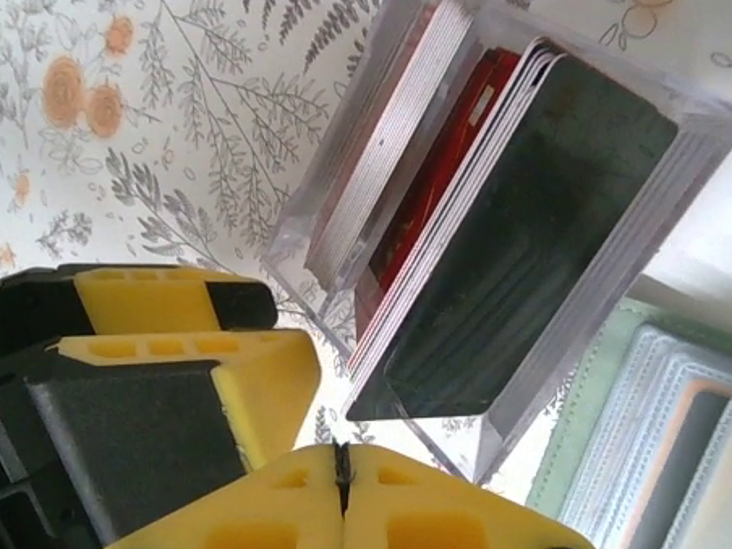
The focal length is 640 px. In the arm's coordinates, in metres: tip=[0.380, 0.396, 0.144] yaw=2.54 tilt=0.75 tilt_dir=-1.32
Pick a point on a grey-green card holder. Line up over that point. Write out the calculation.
Grey-green card holder: pixel (671, 496)
Spot straight below the gripper: (518, 384)
Error right in the picture ≈ 0.031 m
Error up in the picture ≈ -0.029 m
Picture right, in the arm's axes = (cos(yaw), sin(yaw)) = (cos(2.54), sin(2.54)) = (-0.824, 0.566)
Picture up, in the arm's axes = (-sin(yaw), cos(yaw)) = (-0.566, -0.824)
Move = error right × picture right + error up × picture up = 0.031 × (-0.824, 0.566) + (-0.029) × (-0.566, -0.824) = (-0.009, 0.041) m
Target = tip + move = (0.380, 0.396) + (-0.009, 0.041) = (0.371, 0.437) m
Length of the move = √((-0.009)² + 0.041²) = 0.042 m
Lined up before the move (within 0.02 m)? 0.042 ≥ 0.02, so no
